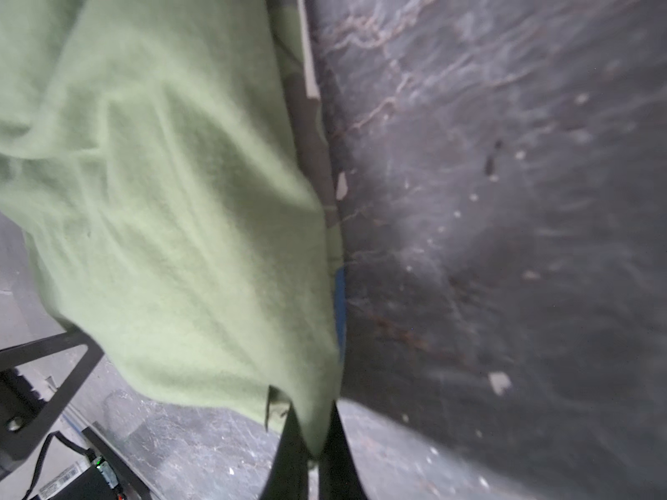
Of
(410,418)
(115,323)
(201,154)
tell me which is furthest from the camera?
(115,323)

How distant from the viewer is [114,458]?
357 mm

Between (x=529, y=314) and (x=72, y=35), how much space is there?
0.402 feet

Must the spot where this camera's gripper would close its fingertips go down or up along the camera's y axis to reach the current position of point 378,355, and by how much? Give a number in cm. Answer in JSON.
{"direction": "up", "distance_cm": 2.0}

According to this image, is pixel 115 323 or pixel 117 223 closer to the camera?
pixel 117 223

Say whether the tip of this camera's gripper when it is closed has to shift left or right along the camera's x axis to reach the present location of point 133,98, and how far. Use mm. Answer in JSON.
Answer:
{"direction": "left", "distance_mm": 42}

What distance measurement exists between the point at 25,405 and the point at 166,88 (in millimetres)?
207

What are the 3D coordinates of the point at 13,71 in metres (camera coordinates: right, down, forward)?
(-0.098, -0.052, 0.080)

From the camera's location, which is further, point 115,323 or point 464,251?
point 115,323

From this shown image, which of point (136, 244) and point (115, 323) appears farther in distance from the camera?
point (115, 323)

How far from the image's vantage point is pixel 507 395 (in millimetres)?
71

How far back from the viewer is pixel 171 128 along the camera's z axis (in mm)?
61

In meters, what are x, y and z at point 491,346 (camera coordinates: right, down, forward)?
(0.038, 0.022, 0.069)

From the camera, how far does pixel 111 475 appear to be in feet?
1.157

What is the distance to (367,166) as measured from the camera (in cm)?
6.9

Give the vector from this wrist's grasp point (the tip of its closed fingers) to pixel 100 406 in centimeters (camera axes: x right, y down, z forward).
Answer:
(-27.8, 12.8, 23.3)

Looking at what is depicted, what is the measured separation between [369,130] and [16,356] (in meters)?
0.224

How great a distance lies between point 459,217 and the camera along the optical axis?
6.4cm

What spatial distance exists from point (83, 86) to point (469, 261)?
0.344 ft

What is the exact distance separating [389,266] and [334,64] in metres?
0.047

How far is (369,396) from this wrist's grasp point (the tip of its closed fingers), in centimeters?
1.9

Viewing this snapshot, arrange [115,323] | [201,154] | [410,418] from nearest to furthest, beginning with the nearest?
[201,154] < [410,418] < [115,323]

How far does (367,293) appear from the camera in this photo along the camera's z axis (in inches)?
3.24

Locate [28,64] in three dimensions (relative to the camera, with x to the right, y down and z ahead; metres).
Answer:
(-0.090, -0.051, 0.077)

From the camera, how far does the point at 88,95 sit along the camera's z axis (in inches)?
2.77

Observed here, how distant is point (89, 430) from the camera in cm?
41.1

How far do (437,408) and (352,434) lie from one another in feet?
0.125
